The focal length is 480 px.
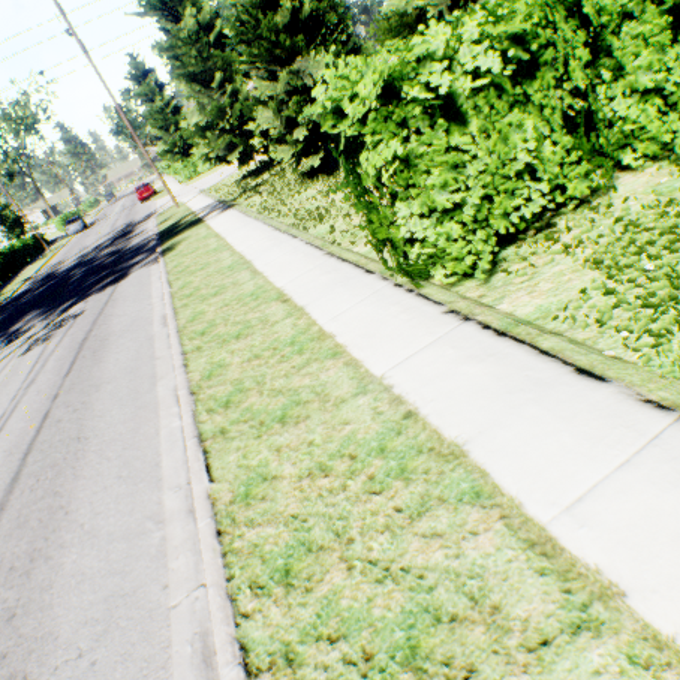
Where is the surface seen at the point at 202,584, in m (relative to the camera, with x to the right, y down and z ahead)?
(-1.07, 1.88, 3.87)

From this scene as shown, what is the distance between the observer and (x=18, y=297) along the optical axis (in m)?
24.5

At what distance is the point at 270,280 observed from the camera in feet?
29.3

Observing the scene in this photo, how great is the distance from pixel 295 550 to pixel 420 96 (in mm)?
4227

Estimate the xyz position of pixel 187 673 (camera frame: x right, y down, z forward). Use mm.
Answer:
(-1006, 2167, 3325)

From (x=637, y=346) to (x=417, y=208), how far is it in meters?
2.58

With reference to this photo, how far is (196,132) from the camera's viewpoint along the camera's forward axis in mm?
23297

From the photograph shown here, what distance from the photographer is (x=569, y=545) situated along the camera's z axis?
2834mm

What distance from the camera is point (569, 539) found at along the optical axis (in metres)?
2.86

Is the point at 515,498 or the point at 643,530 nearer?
the point at 643,530

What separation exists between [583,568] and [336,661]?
57.2 inches

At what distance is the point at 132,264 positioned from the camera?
707 inches

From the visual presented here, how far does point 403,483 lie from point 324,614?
3.36ft

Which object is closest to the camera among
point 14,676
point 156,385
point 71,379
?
point 14,676

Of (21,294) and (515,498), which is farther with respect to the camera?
(21,294)

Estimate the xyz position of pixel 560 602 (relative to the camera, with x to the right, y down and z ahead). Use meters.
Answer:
(1.13, 1.33, 2.62)

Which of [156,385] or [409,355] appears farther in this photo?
[156,385]

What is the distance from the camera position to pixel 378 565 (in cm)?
323

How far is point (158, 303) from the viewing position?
11535 millimetres

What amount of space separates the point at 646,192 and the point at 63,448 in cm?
854

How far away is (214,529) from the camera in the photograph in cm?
413

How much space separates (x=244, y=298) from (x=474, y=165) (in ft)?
16.0

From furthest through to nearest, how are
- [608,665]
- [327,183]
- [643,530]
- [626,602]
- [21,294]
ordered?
[21,294] → [327,183] → [643,530] → [626,602] → [608,665]
